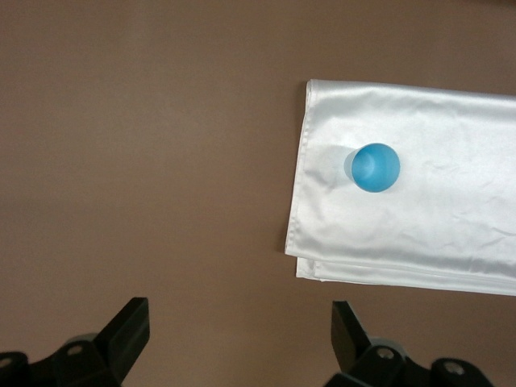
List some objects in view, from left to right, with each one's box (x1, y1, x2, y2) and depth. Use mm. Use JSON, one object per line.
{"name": "white satin cloth", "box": [285, 80, 516, 295], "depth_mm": 566}
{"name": "blue plastic cup", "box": [344, 144, 400, 193], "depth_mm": 468}

